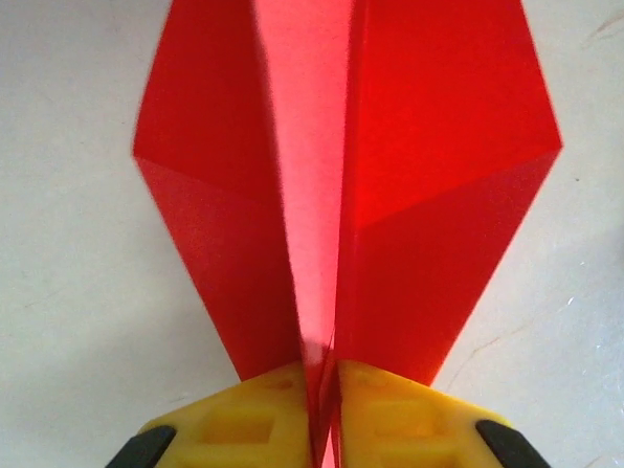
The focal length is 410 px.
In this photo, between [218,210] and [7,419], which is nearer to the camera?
[218,210]

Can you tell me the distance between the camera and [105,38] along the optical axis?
0.08 metres

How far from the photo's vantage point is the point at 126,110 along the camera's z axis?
0.09 metres

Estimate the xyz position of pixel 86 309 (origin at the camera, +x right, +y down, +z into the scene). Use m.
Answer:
(-0.053, 0.018, 0.097)

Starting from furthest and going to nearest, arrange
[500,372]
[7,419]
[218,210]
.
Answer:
[500,372]
[7,419]
[218,210]

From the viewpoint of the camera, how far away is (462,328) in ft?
0.35

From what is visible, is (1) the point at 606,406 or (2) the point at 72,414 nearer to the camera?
(2) the point at 72,414

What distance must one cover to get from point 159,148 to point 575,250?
0.368ft

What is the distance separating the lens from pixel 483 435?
0.197ft

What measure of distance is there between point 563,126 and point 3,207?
5.32 inches

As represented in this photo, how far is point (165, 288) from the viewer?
0.10m

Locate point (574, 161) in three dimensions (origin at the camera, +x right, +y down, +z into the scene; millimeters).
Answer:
(70, -19, 108)

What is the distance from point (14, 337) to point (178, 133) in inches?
2.54

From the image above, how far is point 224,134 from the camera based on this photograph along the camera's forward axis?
0.245 ft

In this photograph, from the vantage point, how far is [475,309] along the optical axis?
114mm

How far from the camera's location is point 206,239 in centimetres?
8.4

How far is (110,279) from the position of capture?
9.6 centimetres

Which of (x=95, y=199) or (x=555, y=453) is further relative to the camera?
(x=555, y=453)

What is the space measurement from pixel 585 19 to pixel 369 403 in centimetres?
10.5

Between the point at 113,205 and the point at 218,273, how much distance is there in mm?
29

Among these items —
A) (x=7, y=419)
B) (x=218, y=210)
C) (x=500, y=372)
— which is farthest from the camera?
(x=500, y=372)

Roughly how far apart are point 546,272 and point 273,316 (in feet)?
0.26

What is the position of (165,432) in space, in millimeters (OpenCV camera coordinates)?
(-22, 30, 63)
